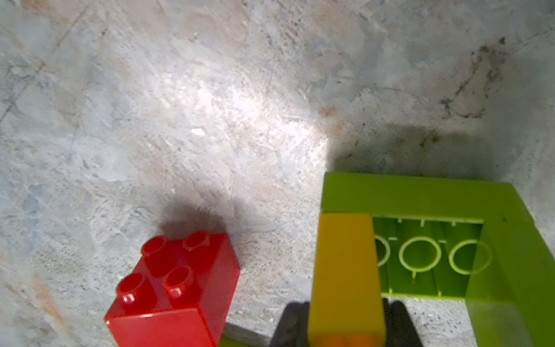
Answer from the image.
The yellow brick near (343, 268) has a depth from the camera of 9.2 centimeters.
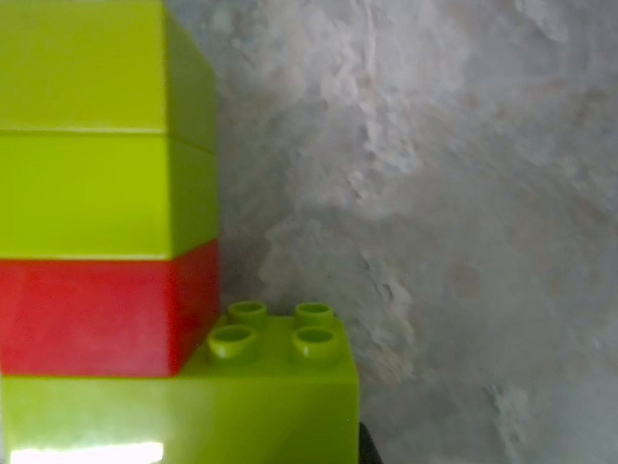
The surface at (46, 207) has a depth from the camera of 6.1 centimeters.
